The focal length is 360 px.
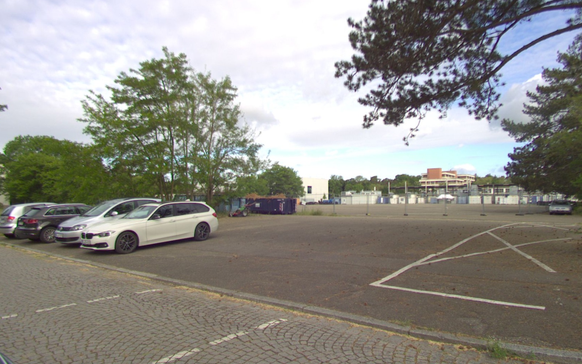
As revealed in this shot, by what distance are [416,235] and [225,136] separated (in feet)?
52.7

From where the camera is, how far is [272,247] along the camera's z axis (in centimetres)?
1108

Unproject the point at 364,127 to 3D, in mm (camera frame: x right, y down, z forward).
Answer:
(2281, -1640, 11189)

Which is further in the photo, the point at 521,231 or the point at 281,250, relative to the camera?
the point at 521,231

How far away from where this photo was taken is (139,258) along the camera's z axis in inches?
394

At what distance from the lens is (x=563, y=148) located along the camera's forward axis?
34774 millimetres

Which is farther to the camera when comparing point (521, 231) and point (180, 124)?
point (180, 124)

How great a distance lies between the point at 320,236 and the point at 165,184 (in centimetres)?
1330

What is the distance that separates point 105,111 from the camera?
22.2m

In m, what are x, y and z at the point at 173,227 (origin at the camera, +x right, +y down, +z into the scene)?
(-3.89, 1.45, 11.87)

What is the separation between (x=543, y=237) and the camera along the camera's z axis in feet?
38.2

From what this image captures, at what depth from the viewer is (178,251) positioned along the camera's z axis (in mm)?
10855

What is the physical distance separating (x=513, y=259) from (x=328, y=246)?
190 inches

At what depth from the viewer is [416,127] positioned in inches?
461

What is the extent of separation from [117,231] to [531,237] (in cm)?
1313

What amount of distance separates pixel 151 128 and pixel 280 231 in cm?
1066

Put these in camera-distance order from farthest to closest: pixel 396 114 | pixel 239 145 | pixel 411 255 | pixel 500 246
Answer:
1. pixel 239 145
2. pixel 396 114
3. pixel 500 246
4. pixel 411 255

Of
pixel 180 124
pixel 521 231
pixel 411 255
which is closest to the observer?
pixel 411 255

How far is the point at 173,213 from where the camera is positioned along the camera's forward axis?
12.1m

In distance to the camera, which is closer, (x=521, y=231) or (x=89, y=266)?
(x=89, y=266)

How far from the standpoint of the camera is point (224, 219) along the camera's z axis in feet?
81.8

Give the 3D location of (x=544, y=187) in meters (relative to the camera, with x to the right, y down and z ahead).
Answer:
(30.57, 0.64, 43.01)

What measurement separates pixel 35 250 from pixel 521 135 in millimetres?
46032
